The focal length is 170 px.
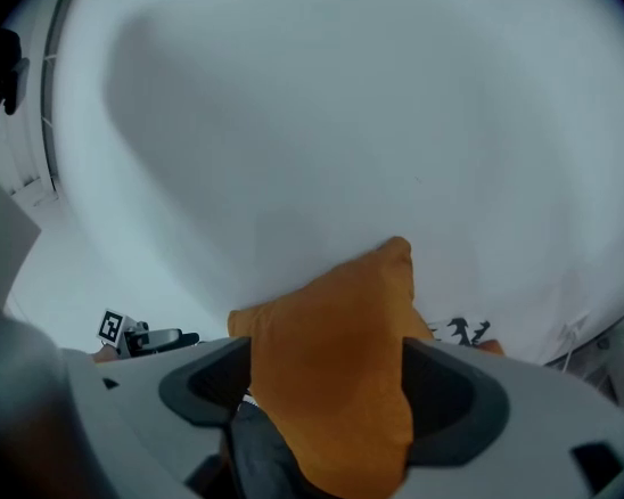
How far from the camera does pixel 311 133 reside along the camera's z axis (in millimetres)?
151

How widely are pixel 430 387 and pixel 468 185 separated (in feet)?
0.582

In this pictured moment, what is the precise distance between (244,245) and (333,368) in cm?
21.1

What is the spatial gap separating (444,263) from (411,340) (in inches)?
6.18

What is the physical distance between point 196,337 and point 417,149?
48.2 cm

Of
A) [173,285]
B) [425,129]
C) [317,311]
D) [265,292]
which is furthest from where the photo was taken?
[173,285]

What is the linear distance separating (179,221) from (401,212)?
1.207 feet

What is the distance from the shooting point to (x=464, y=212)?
140 millimetres

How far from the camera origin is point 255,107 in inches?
5.88

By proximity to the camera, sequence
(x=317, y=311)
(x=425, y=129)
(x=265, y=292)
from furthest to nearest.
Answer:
(x=265, y=292), (x=317, y=311), (x=425, y=129)

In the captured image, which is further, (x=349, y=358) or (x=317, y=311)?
(x=317, y=311)

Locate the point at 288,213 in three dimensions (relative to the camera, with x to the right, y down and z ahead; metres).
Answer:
(-0.029, -0.044, 0.208)

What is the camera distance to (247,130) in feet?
0.542

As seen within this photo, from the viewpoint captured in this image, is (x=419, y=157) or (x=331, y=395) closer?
(x=419, y=157)

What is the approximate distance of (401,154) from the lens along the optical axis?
0.447 ft

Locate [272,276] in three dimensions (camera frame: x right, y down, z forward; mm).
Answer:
(-65, 44, 278)

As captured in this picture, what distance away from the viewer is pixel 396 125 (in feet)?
0.408

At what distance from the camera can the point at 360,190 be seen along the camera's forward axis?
16.8 cm

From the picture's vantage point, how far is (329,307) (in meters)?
0.179

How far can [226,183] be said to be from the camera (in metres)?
0.211

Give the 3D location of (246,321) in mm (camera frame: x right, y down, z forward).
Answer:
(-123, 133, 295)

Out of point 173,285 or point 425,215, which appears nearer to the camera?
point 425,215

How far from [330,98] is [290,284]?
9.74 inches
